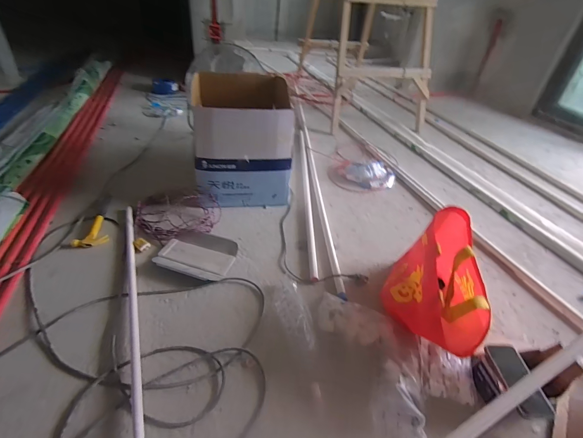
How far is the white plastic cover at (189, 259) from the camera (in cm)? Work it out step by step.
Endpoints: (162, 247), (231, 267)
Actual size ~ 23.3 cm
Size in pixels = sqrt((231 - 162)**2 + (267 - 247)**2) = 72 px
Focal length ~ 310 px
Depth = focal length * actual size / size in pixels = 310 * 23.3 / 72 = 100.3 cm
